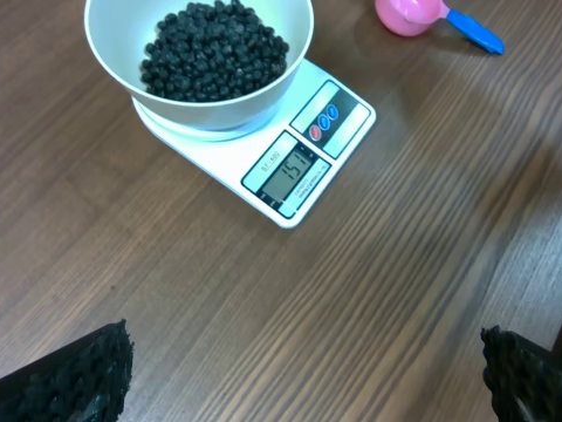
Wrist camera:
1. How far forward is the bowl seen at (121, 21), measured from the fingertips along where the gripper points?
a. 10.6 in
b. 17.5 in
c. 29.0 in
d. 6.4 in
a.
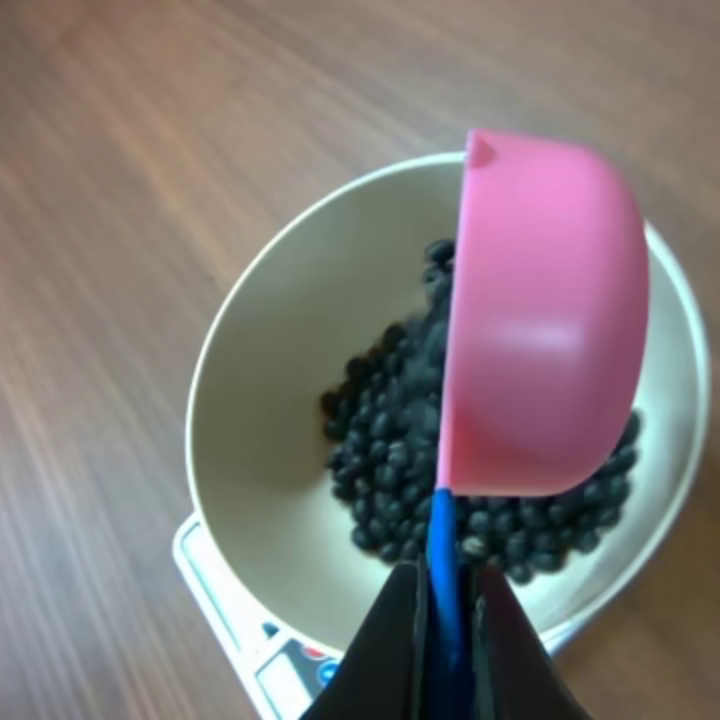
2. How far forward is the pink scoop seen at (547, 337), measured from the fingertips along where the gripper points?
0.7 in
